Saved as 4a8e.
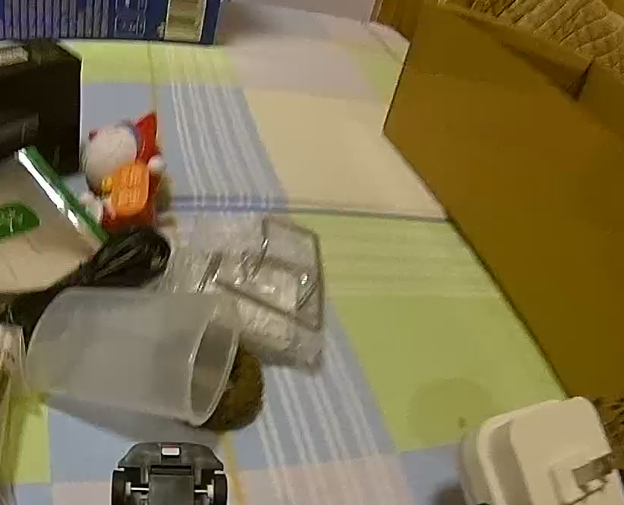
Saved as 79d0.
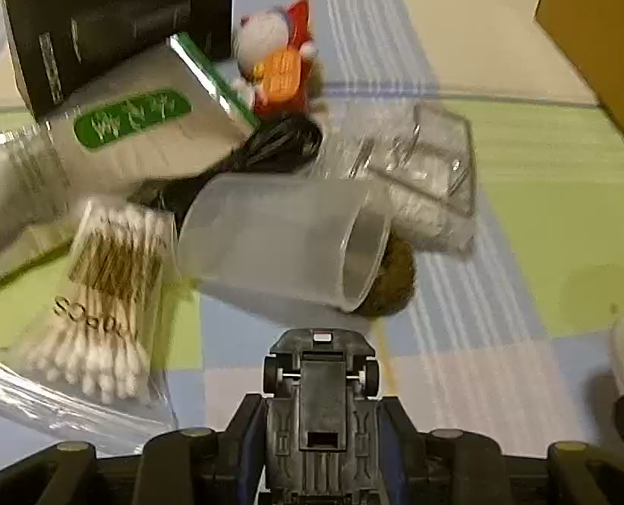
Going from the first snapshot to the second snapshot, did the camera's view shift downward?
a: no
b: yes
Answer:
b
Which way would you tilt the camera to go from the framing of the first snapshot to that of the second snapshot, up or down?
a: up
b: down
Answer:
b
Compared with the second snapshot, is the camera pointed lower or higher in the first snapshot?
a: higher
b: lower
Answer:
a
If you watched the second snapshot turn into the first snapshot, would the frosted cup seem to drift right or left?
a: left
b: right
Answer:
a
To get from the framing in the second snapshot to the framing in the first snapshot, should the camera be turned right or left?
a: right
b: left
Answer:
a
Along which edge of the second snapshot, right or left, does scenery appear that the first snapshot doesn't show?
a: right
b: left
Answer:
b
